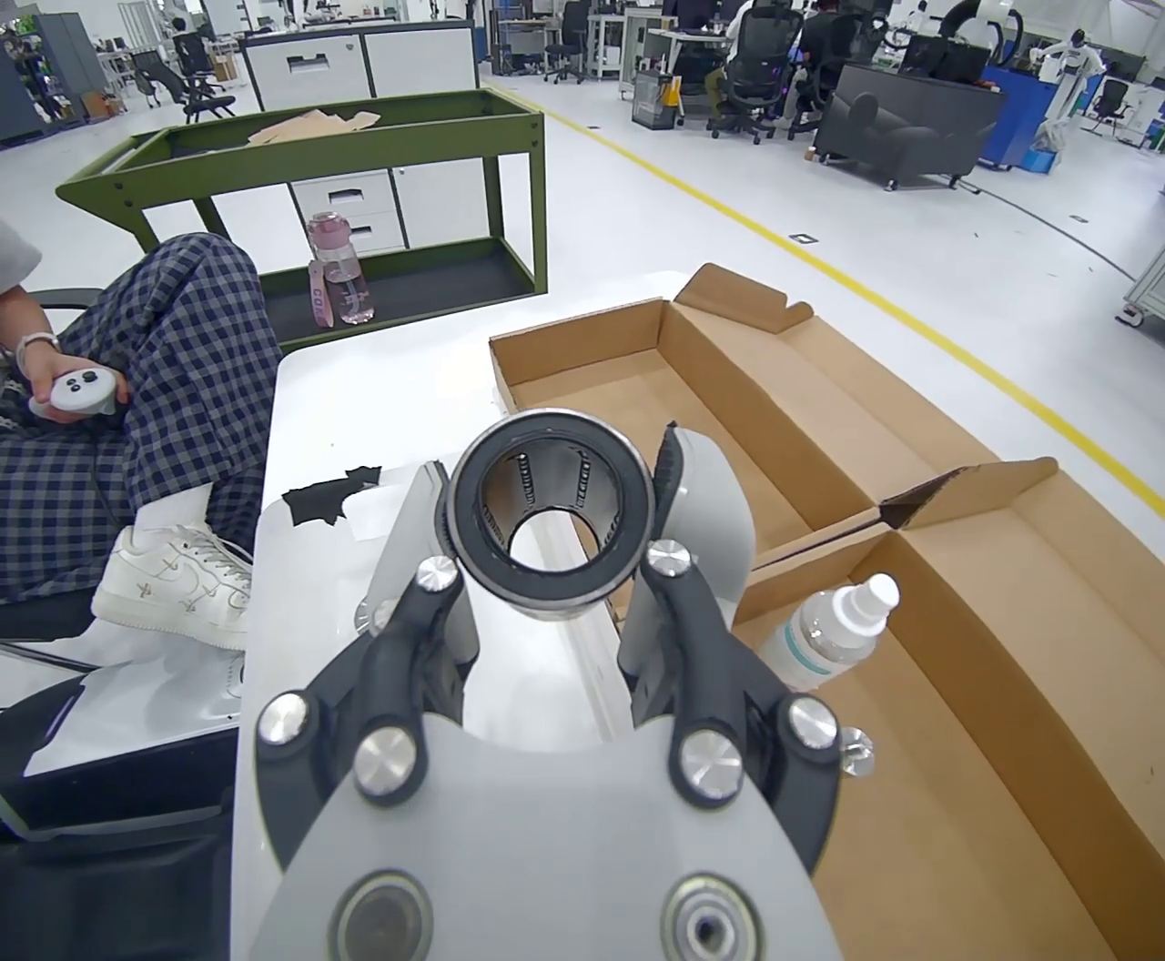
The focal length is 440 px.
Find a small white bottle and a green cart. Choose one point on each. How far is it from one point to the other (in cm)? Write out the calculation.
Small white bottle: at (829, 628), depth ≈ 21.4 cm
Green cart: at (363, 148), depth ≈ 64.8 cm
Gap in the image plane ≈ 72.2 cm
Depth gap = 64.8 - 21.4 = 43.4 cm
Distance = sqrt(gap in the image plane^2 + depth gap^2) = sqrt(72.2^2 + 43.4^2) = 84.2 cm
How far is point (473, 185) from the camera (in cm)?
180.4
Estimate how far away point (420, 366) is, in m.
0.544
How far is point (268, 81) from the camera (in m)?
1.239
